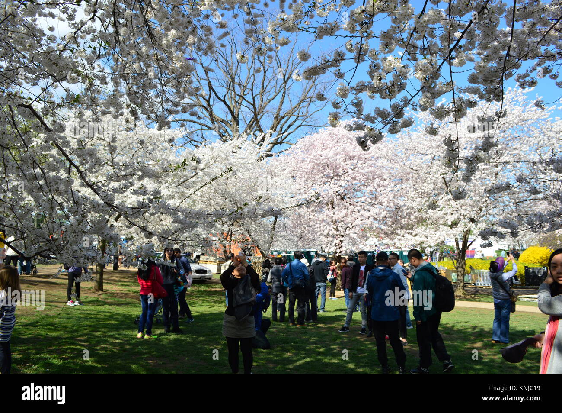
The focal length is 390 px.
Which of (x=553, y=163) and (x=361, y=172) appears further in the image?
(x=361, y=172)

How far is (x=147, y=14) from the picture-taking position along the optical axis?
605 centimetres

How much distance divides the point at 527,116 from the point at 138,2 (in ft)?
60.6

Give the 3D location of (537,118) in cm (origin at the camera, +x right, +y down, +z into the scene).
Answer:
(1187, -406, 1816)

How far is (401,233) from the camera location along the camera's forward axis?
21.4 m

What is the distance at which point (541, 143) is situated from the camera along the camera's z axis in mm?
17562

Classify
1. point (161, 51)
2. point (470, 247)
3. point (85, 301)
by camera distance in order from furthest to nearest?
point (470, 247), point (85, 301), point (161, 51)

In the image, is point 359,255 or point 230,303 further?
point 359,255

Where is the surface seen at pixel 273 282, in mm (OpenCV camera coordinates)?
(-215, 2037, 10516)

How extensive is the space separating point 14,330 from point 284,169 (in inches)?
704

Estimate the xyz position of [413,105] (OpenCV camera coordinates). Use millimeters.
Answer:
(1757, -1343, 5211)

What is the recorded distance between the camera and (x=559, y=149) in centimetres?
1769

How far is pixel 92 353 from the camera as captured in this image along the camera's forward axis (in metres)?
6.62

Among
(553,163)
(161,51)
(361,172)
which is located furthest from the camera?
(361,172)

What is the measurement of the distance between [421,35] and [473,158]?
1765 mm

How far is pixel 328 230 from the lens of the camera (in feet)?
71.4

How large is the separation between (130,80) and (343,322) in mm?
7959

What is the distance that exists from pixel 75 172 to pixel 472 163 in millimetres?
11363

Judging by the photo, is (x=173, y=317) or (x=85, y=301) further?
(x=85, y=301)

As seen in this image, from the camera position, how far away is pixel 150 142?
49.1 ft

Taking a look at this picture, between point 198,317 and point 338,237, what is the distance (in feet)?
39.1

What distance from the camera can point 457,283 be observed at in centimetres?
1802

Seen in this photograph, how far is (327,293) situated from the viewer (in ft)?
65.0
